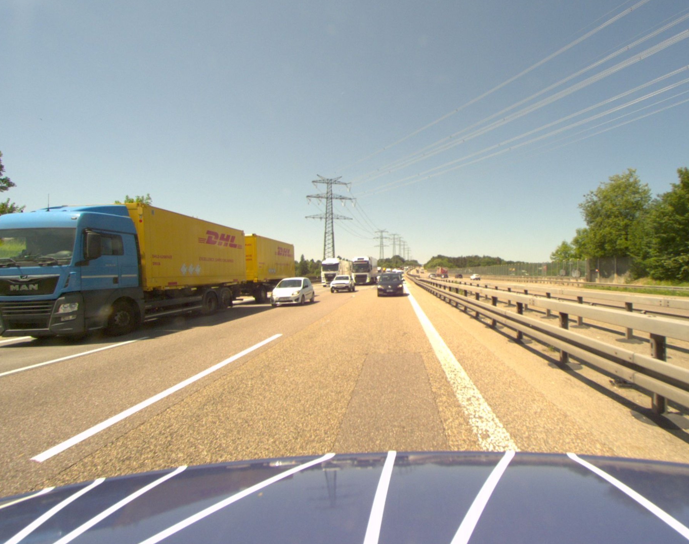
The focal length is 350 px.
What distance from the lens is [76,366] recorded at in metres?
7.86

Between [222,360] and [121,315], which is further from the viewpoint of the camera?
[121,315]

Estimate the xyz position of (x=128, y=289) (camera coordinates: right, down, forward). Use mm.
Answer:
(-6141, 534, 11199)

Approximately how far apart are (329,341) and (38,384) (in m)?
5.25

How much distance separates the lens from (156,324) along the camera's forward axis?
564 inches

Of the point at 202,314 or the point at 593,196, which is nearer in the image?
the point at 202,314

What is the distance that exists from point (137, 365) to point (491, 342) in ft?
24.4

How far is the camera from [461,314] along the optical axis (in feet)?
42.1

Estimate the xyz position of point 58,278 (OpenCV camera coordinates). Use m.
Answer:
(-6.74, 0.18, 9.52)

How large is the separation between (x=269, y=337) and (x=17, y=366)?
16.3 feet

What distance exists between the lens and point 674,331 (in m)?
5.67

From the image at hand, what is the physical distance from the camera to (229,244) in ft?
57.1

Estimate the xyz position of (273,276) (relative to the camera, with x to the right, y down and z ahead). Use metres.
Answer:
(-4.23, 0.34, 22.88)

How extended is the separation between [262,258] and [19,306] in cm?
1209

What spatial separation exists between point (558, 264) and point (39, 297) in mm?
56074

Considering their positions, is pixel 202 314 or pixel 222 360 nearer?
pixel 222 360

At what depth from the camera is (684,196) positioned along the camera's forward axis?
27.5 m

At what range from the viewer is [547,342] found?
15.8ft

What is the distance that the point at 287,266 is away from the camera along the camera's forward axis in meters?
25.8

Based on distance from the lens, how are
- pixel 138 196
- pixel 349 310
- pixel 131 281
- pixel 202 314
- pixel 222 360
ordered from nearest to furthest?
pixel 222 360 → pixel 131 281 → pixel 202 314 → pixel 349 310 → pixel 138 196

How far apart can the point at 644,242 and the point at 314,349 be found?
132 feet

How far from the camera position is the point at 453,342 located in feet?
25.9

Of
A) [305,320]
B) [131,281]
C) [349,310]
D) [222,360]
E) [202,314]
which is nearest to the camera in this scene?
[222,360]
